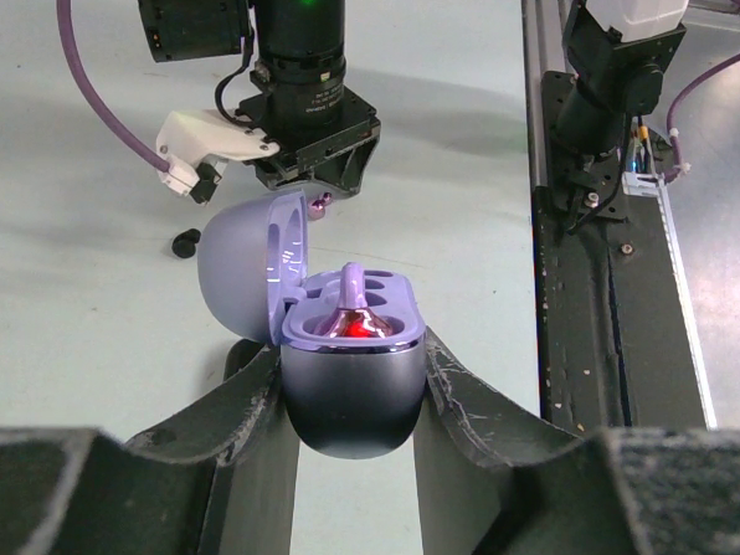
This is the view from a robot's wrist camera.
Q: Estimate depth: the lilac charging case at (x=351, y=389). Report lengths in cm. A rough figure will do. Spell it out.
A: nine centimetres
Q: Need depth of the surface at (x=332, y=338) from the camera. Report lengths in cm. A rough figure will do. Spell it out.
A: nine centimetres
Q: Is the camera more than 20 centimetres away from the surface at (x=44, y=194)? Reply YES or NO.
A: YES
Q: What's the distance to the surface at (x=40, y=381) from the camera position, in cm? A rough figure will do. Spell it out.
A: thirty-seven centimetres
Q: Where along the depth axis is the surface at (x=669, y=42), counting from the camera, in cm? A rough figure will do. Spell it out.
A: forty-one centimetres
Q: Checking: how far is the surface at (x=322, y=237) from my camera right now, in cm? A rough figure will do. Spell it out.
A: forty-six centimetres
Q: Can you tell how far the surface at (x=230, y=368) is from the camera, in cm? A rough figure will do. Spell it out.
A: thirty-eight centimetres
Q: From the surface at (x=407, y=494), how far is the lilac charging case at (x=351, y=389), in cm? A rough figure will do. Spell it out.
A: thirty centimetres
